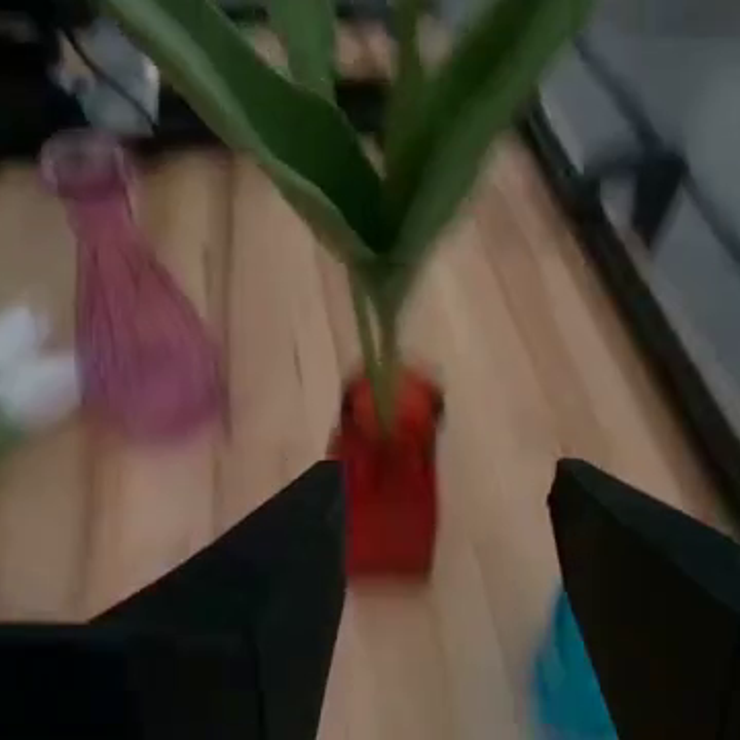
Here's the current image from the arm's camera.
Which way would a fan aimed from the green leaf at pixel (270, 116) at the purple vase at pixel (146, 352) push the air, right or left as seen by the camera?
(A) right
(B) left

B

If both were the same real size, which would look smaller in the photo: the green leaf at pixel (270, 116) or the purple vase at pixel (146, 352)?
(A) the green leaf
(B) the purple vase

B

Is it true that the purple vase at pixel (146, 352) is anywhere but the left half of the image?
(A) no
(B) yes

A

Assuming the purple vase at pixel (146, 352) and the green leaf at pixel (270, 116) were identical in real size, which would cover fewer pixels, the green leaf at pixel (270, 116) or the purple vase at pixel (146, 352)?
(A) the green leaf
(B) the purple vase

B

